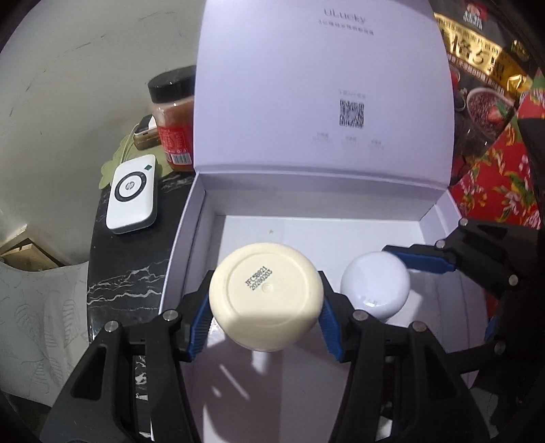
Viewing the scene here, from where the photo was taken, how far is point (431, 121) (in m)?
0.119

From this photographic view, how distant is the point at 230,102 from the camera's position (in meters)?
0.128

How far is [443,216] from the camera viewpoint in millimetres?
144

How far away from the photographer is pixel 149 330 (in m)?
0.062

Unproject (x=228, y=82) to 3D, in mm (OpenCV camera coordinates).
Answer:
(-26, -95, 123)

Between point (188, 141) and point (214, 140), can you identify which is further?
point (188, 141)

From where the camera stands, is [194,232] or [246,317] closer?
[246,317]

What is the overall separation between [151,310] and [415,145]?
25.4 cm

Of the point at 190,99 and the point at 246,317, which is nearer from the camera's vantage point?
the point at 246,317

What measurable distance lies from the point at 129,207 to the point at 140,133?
0.127 meters

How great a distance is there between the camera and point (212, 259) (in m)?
0.163

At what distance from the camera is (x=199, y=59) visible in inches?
4.55

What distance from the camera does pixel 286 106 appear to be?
12.7 centimetres

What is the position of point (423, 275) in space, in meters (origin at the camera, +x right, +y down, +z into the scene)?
(0.149, 0.054, 0.151)

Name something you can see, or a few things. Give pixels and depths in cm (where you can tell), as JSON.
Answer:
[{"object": "box lid", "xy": [323, 89], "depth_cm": 12.1}, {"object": "cream round jar", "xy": [266, 302], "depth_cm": 8.3}, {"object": "dark food package", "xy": [483, 69]}, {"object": "open white gift box", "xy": [185, 238], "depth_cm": 12.5}, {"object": "black cap", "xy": [172, 86], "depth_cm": 14.1}, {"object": "black marble tabletop", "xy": [129, 269], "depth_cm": 16.2}]

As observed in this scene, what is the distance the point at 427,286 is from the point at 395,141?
13.4 centimetres

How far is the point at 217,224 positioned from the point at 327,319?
0.419 ft

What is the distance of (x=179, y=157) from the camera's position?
0.202 m
